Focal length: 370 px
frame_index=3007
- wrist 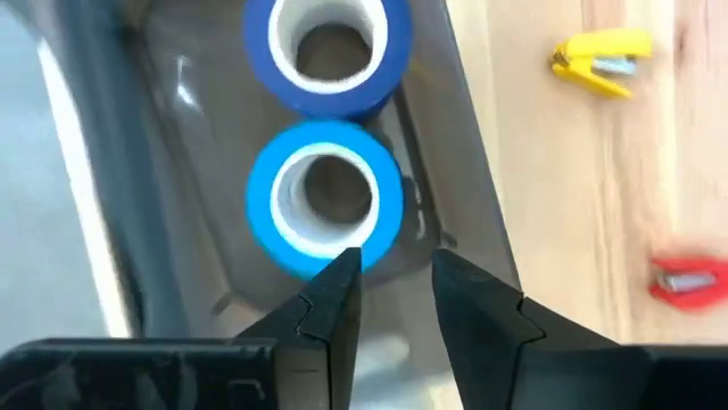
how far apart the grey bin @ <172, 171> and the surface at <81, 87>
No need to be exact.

2 inches

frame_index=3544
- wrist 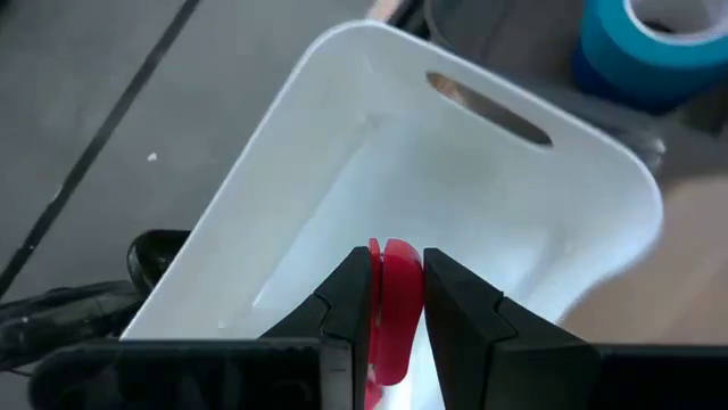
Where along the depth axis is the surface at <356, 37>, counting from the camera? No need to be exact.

6 inches

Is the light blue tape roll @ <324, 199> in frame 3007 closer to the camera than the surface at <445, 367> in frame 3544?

no

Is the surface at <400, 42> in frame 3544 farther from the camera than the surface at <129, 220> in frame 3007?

no

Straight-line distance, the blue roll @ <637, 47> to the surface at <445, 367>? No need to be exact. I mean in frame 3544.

6 inches

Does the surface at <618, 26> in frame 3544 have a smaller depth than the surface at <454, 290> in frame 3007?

no

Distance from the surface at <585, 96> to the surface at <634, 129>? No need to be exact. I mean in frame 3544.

1 inch

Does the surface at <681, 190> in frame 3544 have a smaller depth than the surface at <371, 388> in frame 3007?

yes

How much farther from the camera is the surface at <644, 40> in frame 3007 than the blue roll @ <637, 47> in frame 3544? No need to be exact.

1 inch

